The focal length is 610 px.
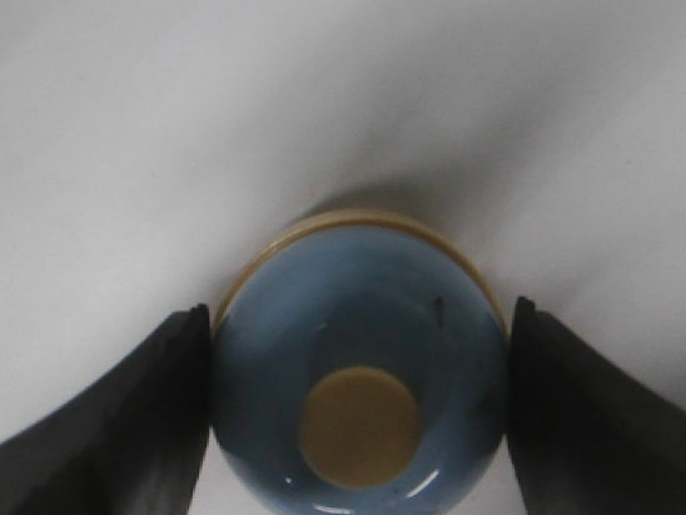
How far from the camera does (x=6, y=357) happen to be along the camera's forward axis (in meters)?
0.163

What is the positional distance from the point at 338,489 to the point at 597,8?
5.09 inches

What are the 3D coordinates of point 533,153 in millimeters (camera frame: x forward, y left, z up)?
(154, -49, 27)

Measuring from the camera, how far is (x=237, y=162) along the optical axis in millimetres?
158

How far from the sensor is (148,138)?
0.519ft

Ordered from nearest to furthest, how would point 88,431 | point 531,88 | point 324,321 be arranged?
1. point 88,431
2. point 324,321
3. point 531,88

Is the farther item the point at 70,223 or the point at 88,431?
the point at 70,223

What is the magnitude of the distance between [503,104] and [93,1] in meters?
0.109

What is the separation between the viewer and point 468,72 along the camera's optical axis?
0.154m

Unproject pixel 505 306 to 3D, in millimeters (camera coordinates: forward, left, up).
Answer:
(157, -41, -12)

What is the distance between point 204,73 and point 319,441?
0.097m

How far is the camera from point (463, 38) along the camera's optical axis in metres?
0.154

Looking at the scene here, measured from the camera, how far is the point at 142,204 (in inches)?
6.27

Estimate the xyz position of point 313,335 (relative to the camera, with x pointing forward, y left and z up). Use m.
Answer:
(0.109, 0.005, -0.013)

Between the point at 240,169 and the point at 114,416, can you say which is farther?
the point at 240,169

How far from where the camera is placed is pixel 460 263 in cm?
15.6

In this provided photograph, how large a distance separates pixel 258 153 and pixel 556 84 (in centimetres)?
7.8

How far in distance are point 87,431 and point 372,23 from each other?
0.118 m

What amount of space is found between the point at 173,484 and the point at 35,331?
8.1cm

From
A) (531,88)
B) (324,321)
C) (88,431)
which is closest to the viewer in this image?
(88,431)

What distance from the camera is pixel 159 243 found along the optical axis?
160mm

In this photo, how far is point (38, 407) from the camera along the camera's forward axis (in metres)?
0.163

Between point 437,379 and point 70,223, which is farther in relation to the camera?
point 70,223
